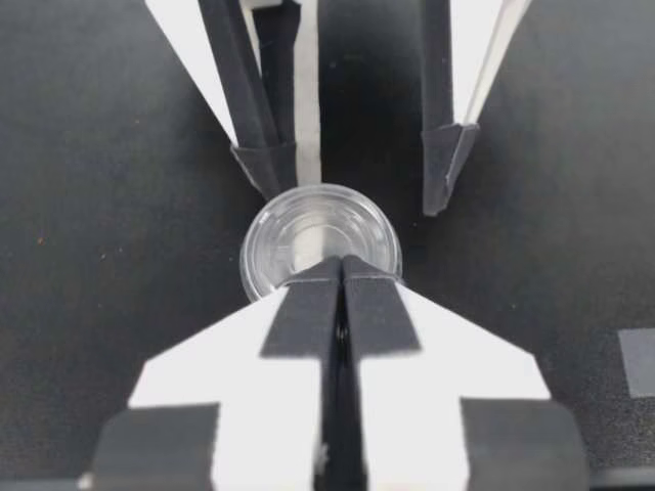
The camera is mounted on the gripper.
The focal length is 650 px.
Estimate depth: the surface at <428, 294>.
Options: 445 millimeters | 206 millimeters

206 millimeters

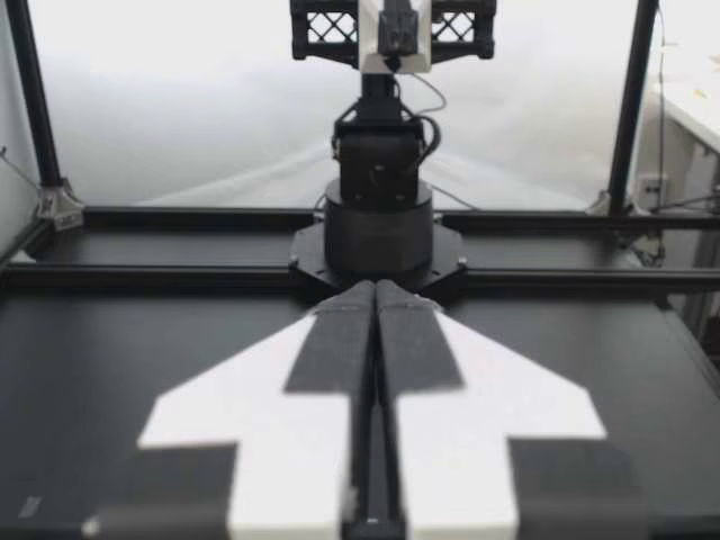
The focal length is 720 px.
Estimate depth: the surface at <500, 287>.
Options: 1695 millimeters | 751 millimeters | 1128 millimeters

751 millimeters

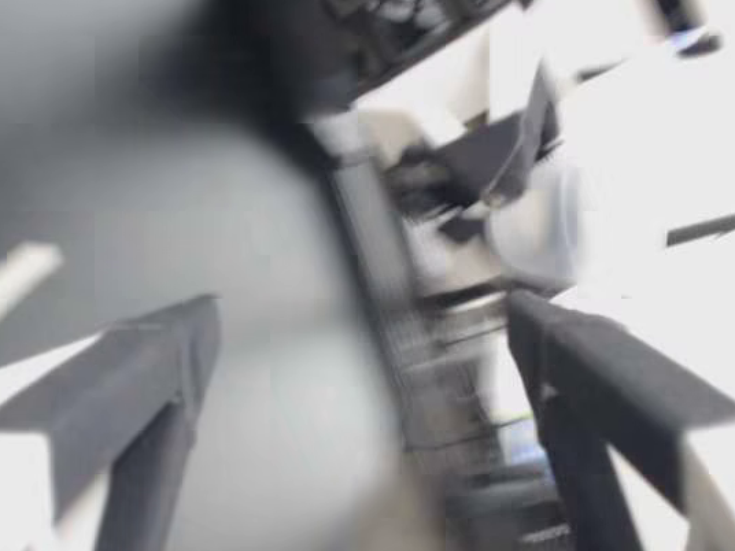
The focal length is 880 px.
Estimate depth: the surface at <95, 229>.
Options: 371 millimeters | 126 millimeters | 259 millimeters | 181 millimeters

371 millimeters

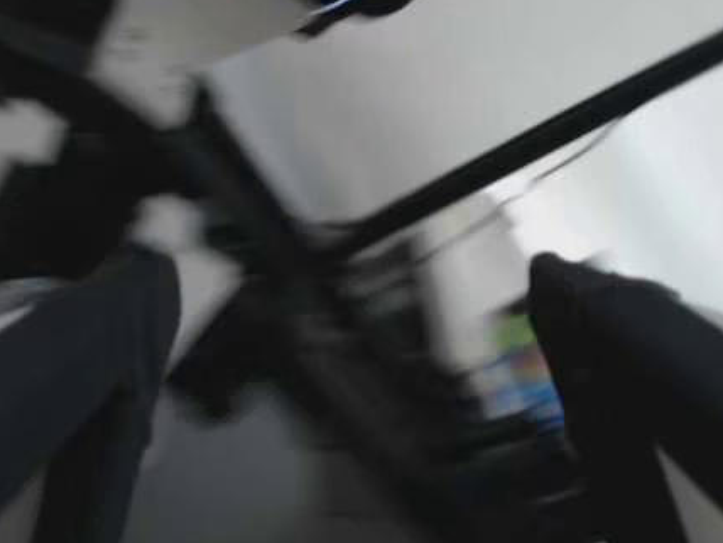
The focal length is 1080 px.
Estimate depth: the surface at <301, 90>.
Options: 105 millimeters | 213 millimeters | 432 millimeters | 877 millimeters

877 millimeters

